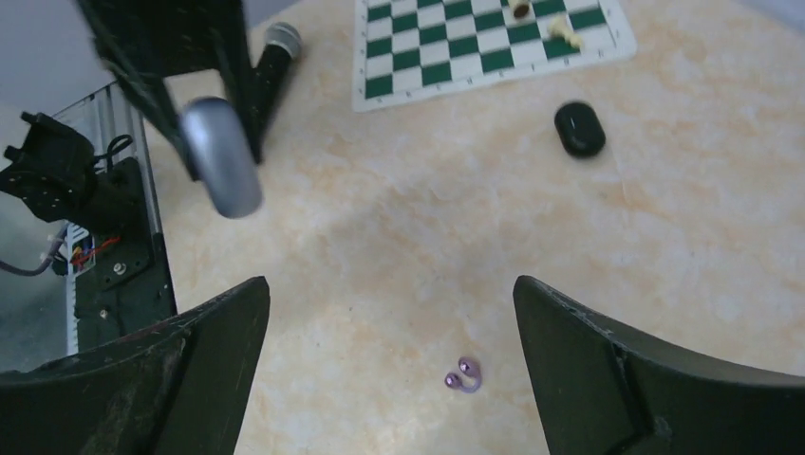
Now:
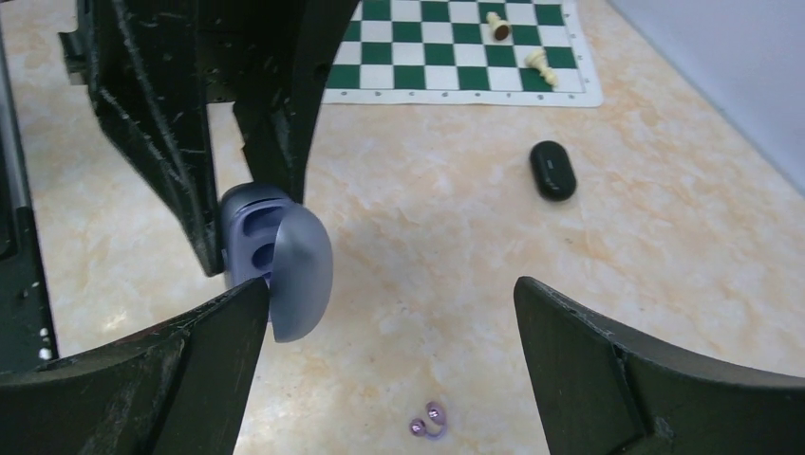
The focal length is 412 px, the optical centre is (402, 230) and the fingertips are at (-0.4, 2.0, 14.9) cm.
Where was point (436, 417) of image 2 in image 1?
[467, 370]
